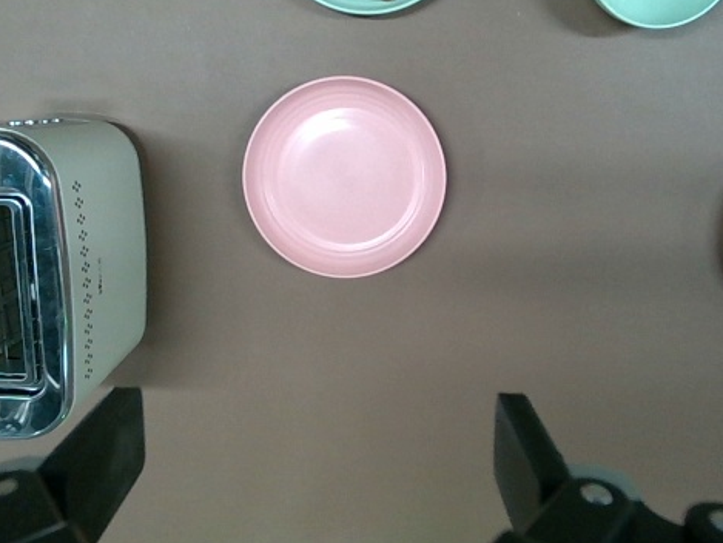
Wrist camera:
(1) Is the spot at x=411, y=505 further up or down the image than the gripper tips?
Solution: down
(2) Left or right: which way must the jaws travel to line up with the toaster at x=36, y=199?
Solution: left
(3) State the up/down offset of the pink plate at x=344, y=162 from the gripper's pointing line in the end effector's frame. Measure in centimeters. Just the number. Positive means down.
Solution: -6.0
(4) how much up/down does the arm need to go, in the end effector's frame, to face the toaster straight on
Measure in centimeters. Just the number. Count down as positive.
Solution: -3.8
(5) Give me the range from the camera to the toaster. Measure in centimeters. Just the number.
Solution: 44.1
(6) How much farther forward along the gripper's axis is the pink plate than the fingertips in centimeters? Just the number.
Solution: 44.6
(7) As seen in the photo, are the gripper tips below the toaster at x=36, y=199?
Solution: yes
